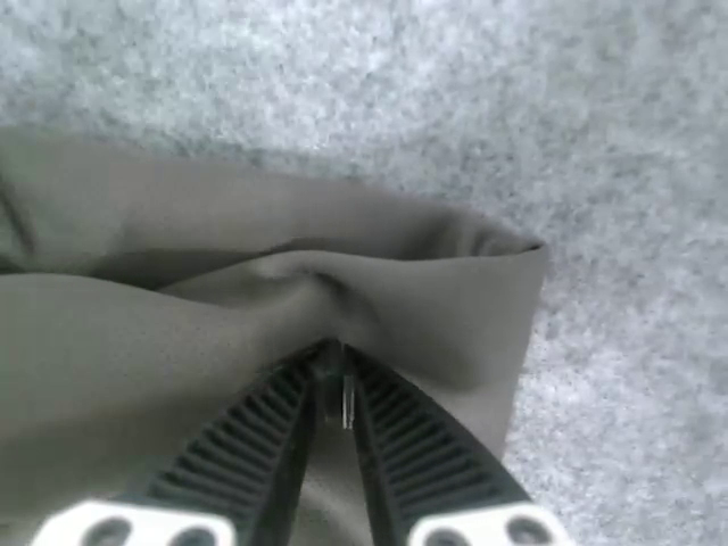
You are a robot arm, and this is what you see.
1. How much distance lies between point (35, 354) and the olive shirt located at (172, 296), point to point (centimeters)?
3.8 centimeters
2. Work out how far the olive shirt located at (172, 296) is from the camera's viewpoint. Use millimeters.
119 millimeters
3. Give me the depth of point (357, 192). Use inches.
4.5 inches
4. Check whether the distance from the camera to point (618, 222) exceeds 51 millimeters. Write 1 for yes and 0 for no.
1
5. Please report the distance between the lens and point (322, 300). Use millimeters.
120 millimeters
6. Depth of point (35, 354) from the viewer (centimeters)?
12.4 centimeters
